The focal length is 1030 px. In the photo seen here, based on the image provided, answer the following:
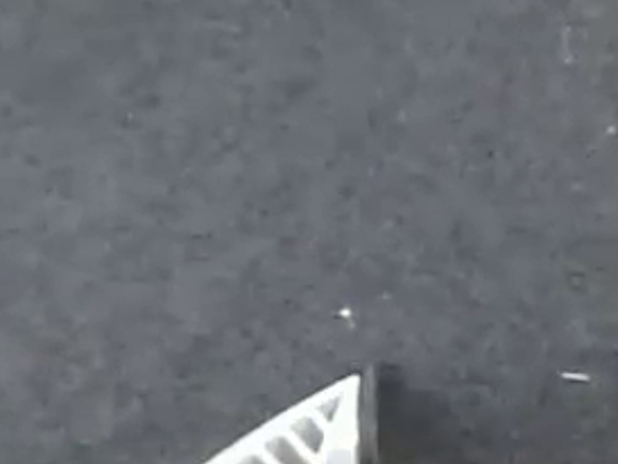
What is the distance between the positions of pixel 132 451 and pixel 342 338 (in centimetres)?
2.8

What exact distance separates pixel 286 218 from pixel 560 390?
37mm

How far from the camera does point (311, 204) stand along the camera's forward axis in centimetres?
11.3

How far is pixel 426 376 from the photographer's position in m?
0.117

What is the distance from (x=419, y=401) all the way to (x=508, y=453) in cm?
1.2

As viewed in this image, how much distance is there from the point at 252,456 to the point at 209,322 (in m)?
0.018

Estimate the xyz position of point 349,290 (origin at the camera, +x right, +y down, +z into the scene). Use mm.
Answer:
(5, 7, 115)

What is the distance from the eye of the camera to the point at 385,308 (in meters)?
0.116

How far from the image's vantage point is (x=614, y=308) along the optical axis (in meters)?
0.113

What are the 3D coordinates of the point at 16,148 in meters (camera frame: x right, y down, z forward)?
(-0.031, -0.009, 0.116)

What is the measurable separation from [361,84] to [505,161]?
0.018 m

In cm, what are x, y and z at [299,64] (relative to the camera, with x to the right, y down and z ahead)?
(-0.1, -1.8, 11.0)

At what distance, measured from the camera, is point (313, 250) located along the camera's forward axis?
11.5cm

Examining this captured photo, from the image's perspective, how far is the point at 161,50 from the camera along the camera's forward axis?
0.364ft

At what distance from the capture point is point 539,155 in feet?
0.359

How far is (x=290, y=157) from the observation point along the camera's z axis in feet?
0.368

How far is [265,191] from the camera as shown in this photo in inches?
4.47
